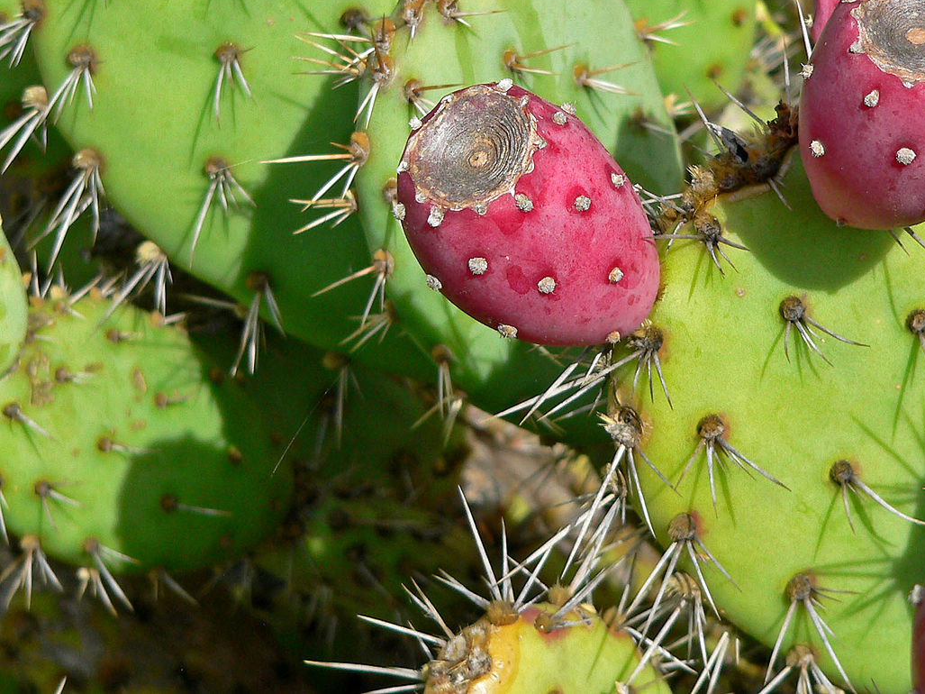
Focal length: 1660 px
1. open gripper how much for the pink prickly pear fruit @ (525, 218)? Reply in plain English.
1.6 inches or so.
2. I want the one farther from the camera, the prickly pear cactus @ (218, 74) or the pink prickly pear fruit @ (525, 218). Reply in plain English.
The prickly pear cactus is further.
